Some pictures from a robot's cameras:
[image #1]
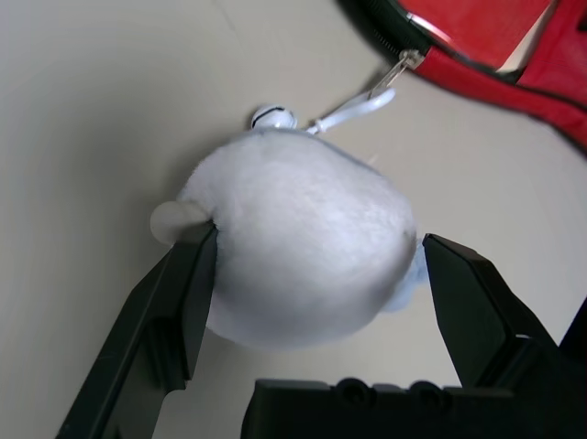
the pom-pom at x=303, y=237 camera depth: 12.1 cm
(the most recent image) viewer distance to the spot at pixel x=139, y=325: 7.4 cm
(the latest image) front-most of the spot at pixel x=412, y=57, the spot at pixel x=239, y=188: the spot at pixel x=239, y=188
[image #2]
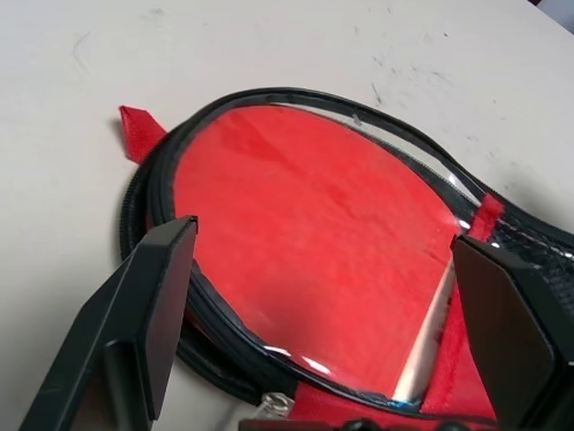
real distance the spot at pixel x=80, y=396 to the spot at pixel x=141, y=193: 16.5 cm
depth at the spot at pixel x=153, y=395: 8.6 cm
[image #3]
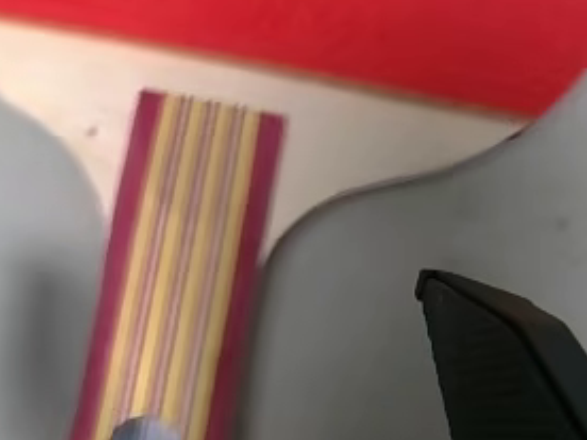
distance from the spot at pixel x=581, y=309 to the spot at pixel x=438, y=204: 3.4 cm
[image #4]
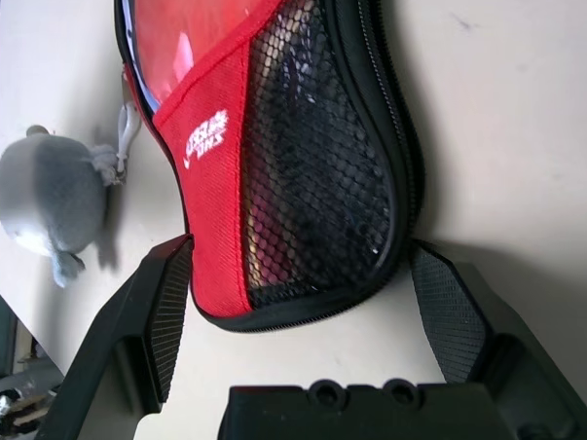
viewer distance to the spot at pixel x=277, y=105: 14.9 cm
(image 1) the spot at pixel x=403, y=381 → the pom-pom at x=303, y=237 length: 13.5 cm
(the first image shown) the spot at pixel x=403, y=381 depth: 20.7 cm
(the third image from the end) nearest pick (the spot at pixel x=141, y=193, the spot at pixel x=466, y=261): the spot at pixel x=466, y=261
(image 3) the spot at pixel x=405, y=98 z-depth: 17.0 cm
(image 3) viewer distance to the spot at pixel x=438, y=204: 17.3 cm
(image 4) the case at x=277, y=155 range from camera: 15.0 cm
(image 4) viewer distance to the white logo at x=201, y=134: 17.9 cm
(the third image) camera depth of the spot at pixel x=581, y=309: 17.2 cm
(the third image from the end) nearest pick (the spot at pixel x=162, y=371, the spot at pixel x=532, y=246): the spot at pixel x=162, y=371
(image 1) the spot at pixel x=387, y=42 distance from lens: 19.6 cm
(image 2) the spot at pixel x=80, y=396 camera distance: 6.7 cm
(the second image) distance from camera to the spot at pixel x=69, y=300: 19.7 cm
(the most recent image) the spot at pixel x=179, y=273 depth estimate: 10.7 cm
